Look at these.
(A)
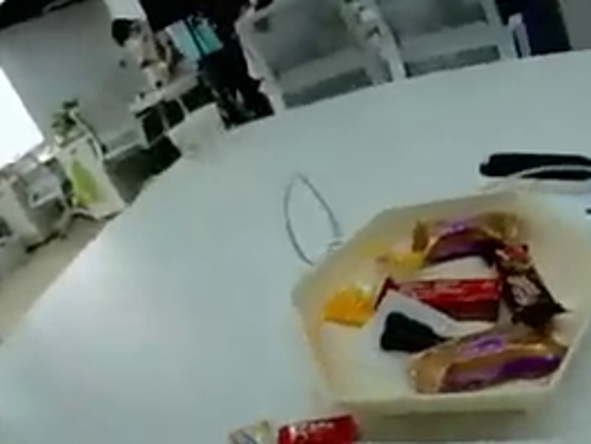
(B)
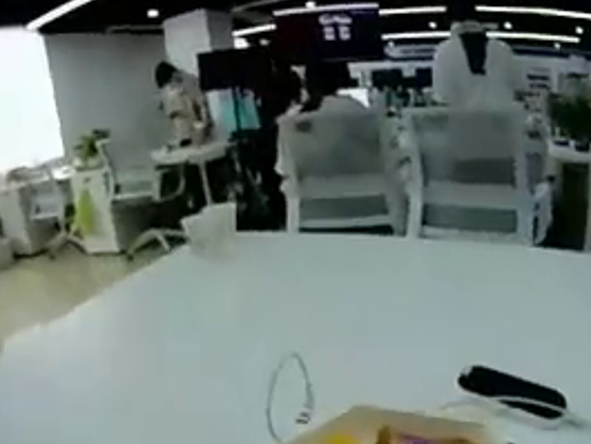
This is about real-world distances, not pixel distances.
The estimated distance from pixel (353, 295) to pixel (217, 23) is 6.182 meters.
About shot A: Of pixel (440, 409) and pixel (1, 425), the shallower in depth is pixel (440, 409).
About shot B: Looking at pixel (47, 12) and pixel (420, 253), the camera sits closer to pixel (420, 253).
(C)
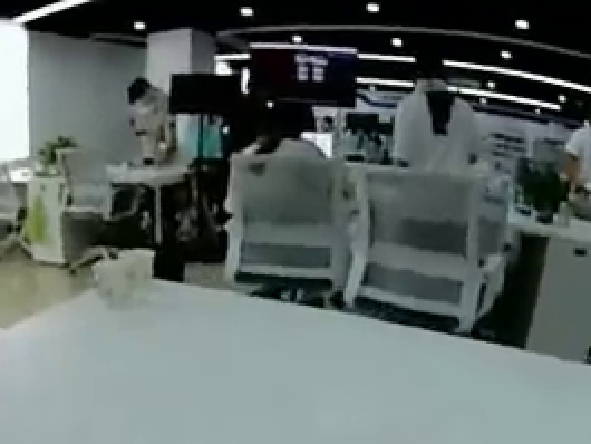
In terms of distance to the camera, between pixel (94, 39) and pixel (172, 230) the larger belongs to pixel (94, 39).
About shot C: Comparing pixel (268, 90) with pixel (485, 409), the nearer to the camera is pixel (485, 409).
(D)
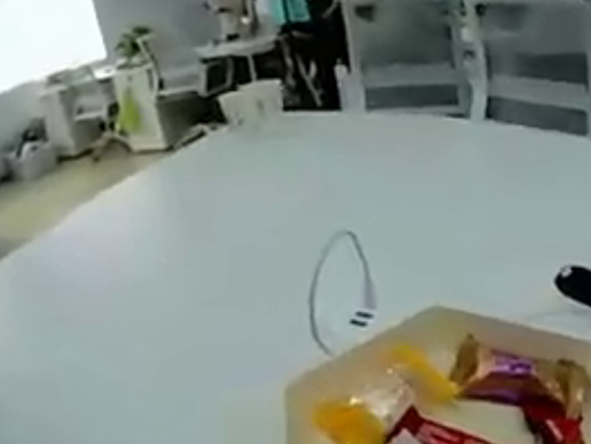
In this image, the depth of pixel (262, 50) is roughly 3.605 meters.
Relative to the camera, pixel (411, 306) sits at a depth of 0.345 meters.
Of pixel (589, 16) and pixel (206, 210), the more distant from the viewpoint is pixel (589, 16).
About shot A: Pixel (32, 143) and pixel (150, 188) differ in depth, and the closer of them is pixel (150, 188).
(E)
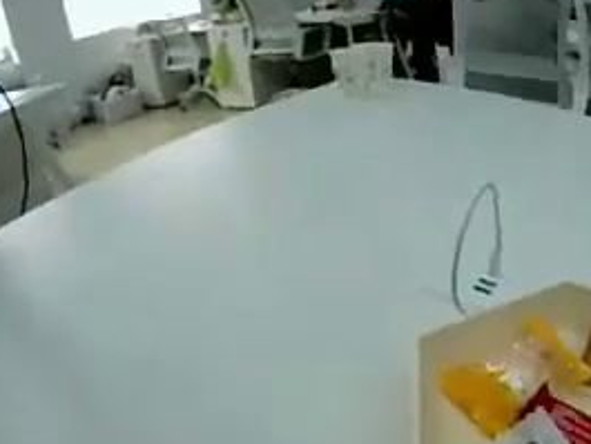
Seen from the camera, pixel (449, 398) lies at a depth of 0.211 meters.
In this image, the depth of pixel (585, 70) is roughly 1.346 meters.
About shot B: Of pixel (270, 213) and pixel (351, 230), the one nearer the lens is pixel (351, 230).
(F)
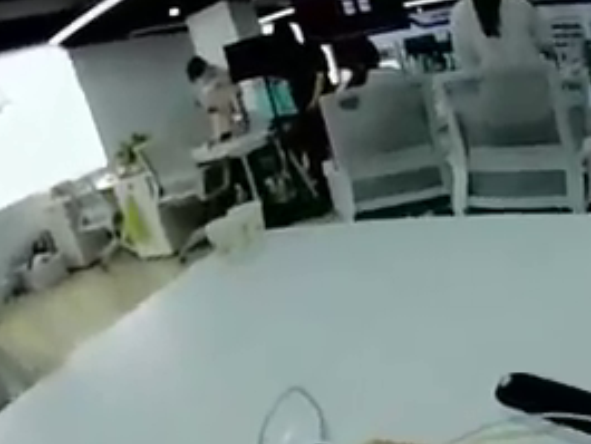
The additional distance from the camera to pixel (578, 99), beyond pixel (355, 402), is 1.433 meters.
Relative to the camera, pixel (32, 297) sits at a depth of 3.980 meters.
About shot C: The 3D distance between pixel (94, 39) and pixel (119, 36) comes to 0.422 meters.
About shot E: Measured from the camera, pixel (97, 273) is 0.366 meters away.
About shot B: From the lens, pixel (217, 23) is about 6.053 meters away.
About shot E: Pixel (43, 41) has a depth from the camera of 4.007 meters.
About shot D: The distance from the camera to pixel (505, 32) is 1.398 meters.
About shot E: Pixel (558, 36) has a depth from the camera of 1.502 meters.
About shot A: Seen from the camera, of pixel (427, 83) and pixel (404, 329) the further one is pixel (427, 83).
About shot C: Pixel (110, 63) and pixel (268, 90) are 4.360 meters apart.
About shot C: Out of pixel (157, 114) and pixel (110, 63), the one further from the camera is pixel (110, 63).
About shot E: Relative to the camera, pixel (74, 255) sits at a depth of 0.397 meters.
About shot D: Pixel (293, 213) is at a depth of 0.522 meters.
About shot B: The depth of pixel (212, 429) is 0.412 meters.
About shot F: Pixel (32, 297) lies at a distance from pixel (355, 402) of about 4.418 meters.
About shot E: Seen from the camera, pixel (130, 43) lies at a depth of 4.361 meters.
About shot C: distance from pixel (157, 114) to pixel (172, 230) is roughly 1.424 meters
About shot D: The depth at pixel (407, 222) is 0.470 meters.
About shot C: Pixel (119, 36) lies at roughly 6.055 meters from the camera.
